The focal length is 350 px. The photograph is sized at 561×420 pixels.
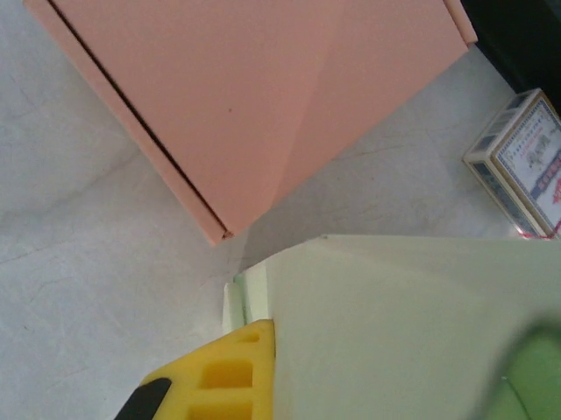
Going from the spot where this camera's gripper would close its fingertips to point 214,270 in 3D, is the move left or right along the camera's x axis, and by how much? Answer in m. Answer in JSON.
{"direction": "left", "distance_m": 0.031}

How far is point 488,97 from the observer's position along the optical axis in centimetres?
21.6

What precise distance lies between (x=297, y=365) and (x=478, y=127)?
0.686ft

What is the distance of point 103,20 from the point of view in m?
0.11

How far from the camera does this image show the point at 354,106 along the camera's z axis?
0.14 m

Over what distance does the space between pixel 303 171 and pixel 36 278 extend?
122 millimetres

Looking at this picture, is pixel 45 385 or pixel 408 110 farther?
pixel 408 110

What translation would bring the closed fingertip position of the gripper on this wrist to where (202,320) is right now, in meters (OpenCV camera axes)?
(-0.036, 0.018, 0.074)

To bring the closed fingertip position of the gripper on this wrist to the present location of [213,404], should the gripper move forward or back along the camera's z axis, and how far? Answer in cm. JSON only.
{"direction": "back", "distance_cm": 3.5}

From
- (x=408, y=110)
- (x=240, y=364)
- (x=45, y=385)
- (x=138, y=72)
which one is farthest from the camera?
(x=408, y=110)

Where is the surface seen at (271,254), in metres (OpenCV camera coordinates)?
(-0.002, 0.022, 0.176)

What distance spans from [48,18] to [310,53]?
0.09 m

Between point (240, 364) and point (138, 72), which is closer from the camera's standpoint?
point (240, 364)

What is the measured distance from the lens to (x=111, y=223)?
0.15 m

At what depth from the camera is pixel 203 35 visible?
0.401ft

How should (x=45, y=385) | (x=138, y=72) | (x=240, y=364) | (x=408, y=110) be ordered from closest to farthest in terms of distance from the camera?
(x=240, y=364), (x=138, y=72), (x=45, y=385), (x=408, y=110)

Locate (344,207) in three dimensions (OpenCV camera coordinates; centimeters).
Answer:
(3.7, -0.2, 18.7)

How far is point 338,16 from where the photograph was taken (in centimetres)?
13.8

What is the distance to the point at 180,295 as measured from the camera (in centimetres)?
16.3

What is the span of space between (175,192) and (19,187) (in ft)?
0.24

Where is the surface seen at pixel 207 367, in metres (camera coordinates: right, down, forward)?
(-0.014, 0.032, 0.069)

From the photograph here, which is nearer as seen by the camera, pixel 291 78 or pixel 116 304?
pixel 291 78

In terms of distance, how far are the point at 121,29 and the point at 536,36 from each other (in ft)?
0.70

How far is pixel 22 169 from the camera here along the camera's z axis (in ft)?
0.47

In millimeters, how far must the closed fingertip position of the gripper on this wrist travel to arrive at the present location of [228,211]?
52

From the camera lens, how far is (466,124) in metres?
0.21

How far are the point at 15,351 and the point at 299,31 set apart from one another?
17.6cm
